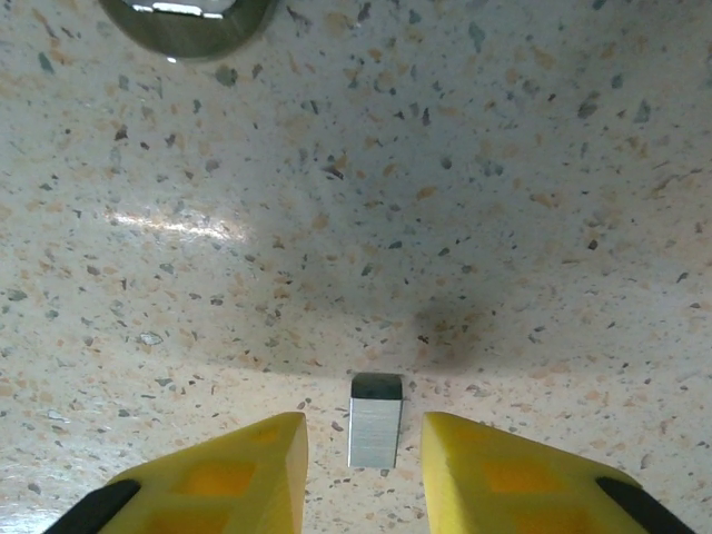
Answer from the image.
* **closer to viewer the spot at (465, 53) vs the spot at (396, 314):** The spot at (465, 53)
* **closer to viewer the spot at (22, 316) vs the spot at (148, 72):** The spot at (148, 72)
* **closer to viewer the spot at (60, 75) vs the spot at (119, 280):** The spot at (60, 75)
* **the speckled beige table at (334, 167) camera depth:** 81 millimetres
* **measured depth of the spot at (261, 207):** 86 millimetres
* **point-to-point distance the spot at (119, 280)–the spot at (396, 314):** 61 millimetres
* **real distance the speckled beige table at (334, 167) to the spot at (60, 75):** 50 millimetres
